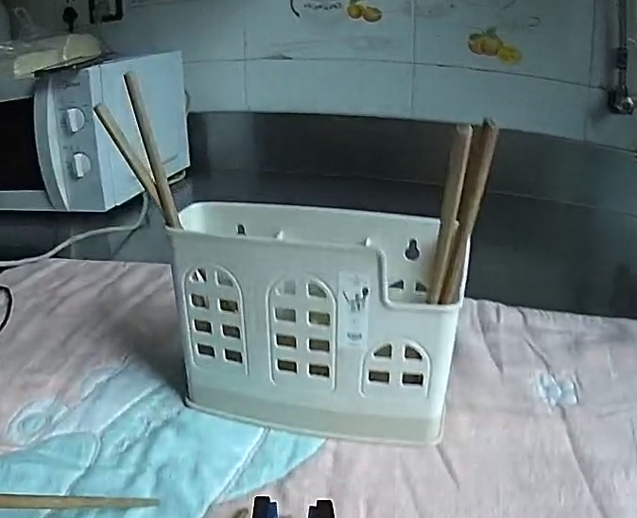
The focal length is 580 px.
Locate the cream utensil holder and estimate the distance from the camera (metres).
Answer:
(314, 333), 0.372 metres

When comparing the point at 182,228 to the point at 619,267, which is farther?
the point at 619,267

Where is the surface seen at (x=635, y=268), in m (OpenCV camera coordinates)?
(0.464, -0.004, 0.766)

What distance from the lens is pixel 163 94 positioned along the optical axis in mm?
1030

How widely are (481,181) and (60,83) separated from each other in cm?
76.9

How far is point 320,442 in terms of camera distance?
1.282 ft

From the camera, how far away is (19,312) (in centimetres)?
57.5

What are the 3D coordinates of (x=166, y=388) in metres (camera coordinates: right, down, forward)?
(-0.124, 0.103, 0.454)

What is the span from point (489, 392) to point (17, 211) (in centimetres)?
91.4

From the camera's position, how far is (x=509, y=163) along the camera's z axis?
3.481 ft

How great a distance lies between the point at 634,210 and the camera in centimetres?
101.9

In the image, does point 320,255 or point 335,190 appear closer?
point 320,255

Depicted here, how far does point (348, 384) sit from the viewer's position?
381mm

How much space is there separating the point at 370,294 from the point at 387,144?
80.1 centimetres

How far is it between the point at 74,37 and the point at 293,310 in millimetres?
961

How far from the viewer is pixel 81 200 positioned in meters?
0.904

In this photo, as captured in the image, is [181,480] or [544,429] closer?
[181,480]

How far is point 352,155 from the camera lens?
1.133 metres
